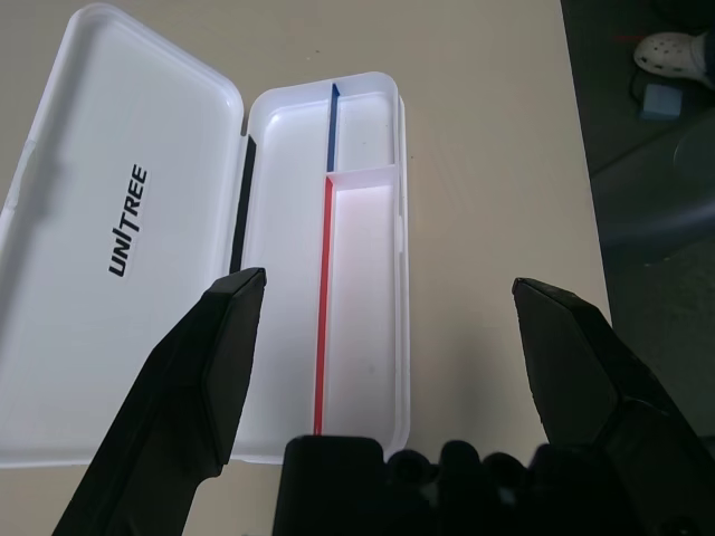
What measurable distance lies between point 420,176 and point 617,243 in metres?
0.25

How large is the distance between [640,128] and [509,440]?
3.969ft

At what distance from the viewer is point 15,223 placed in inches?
6.26

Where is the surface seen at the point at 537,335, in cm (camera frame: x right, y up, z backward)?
(4.4, -1.5, -10.7)

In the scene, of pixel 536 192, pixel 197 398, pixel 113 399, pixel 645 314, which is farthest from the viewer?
pixel 645 314

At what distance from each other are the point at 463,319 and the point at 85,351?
0.511 feet

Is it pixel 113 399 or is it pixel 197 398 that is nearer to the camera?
pixel 197 398

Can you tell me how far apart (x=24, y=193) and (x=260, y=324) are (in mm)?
108

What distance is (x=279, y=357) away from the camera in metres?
0.21

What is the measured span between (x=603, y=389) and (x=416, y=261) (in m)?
0.14

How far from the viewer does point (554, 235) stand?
0.658ft

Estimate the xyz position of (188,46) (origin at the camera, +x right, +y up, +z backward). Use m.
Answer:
(-0.120, 0.160, -0.309)

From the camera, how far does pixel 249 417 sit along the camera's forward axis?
200 millimetres

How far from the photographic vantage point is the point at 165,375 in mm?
79

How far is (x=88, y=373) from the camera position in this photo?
0.558 ft

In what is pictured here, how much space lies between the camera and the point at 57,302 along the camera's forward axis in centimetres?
16.7

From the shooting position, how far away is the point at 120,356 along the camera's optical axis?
0.18 m

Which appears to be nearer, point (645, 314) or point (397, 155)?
point (397, 155)

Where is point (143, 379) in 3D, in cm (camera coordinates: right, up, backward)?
(-3.8, -1.9, -7.8)

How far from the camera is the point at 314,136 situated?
0.25m

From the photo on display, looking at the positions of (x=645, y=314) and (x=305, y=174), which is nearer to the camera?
(x=305, y=174)

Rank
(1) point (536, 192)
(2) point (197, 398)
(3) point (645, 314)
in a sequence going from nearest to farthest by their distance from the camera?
(2) point (197, 398), (1) point (536, 192), (3) point (645, 314)

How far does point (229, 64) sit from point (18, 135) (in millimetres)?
166
